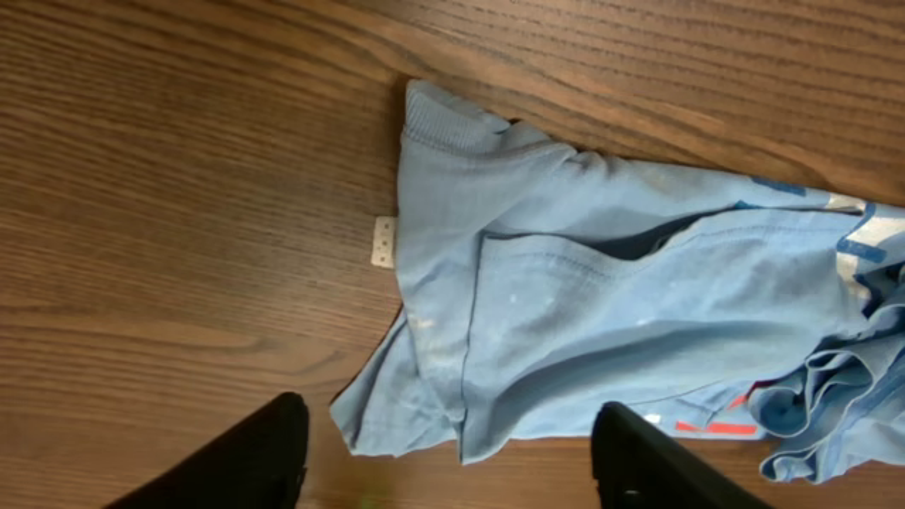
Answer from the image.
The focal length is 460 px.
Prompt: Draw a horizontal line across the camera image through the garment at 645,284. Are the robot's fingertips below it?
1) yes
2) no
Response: 1

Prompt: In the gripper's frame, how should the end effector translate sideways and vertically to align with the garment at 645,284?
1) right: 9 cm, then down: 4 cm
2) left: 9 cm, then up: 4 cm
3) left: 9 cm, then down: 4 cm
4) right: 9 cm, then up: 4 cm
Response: 1

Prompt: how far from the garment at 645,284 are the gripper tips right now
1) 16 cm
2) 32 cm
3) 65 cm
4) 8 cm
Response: 1

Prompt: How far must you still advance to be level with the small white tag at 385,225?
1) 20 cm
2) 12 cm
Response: 2

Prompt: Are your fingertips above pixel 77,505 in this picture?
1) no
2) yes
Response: 2

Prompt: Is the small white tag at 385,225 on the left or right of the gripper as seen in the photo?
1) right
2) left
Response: 2

